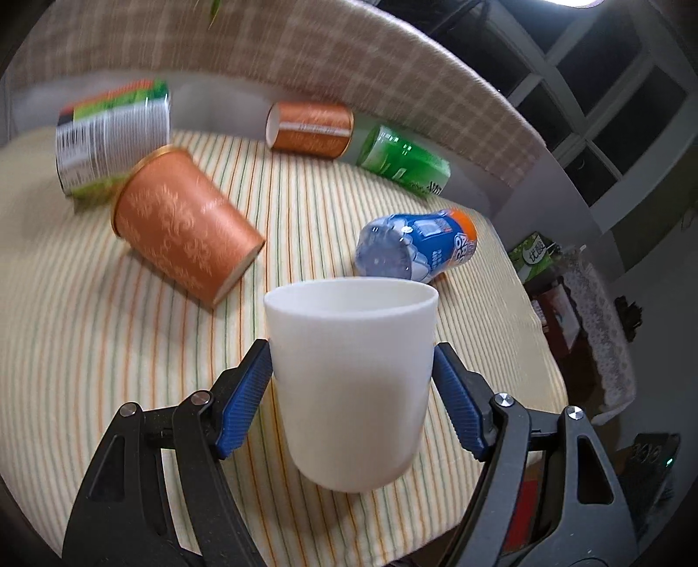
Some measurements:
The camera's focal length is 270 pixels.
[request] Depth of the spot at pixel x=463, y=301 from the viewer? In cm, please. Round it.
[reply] 28 centimeters.
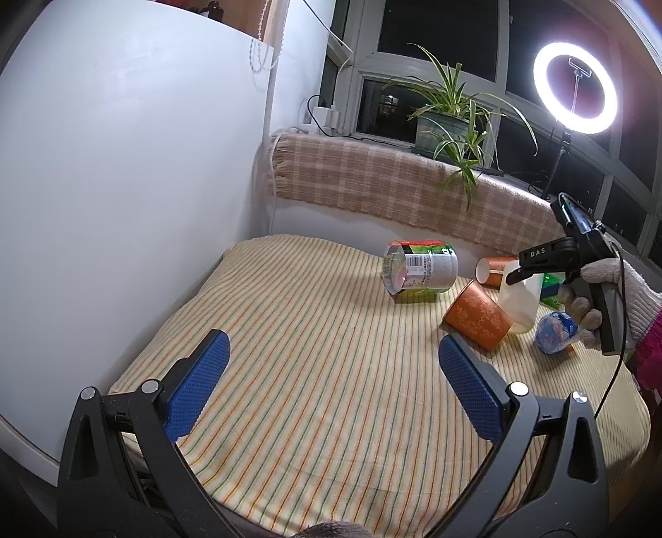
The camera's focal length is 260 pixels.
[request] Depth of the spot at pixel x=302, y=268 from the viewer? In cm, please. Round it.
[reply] 40 centimeters.
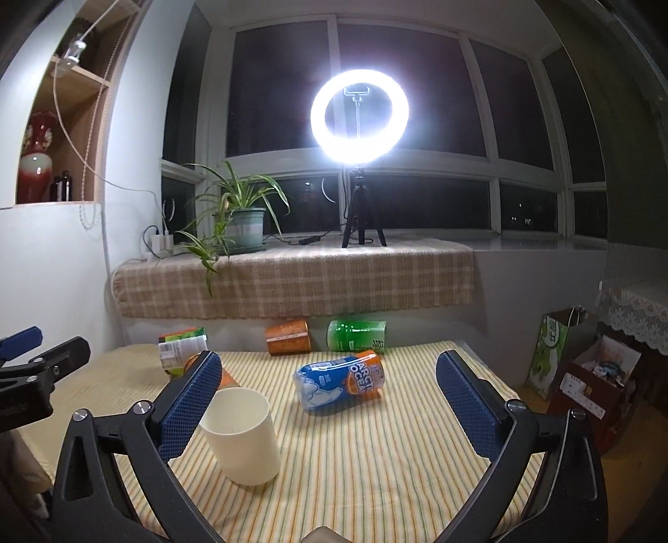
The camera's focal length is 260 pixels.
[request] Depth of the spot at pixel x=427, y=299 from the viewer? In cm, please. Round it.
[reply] 53 centimeters.
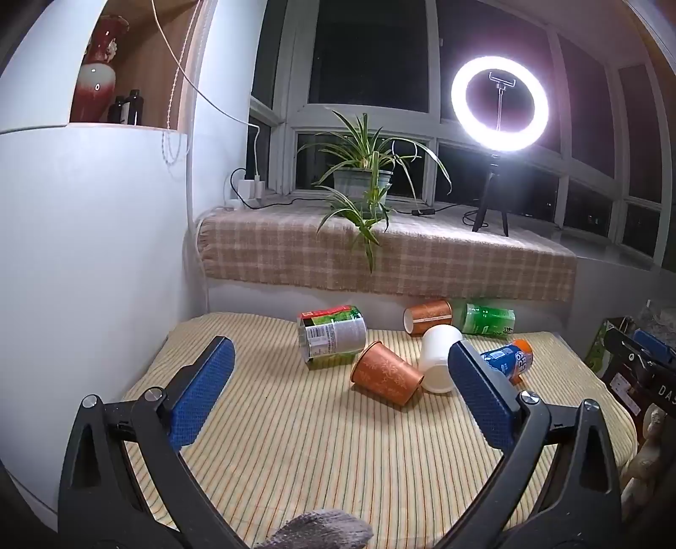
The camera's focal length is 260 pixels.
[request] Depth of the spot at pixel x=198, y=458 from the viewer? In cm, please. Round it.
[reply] 20 centimeters.
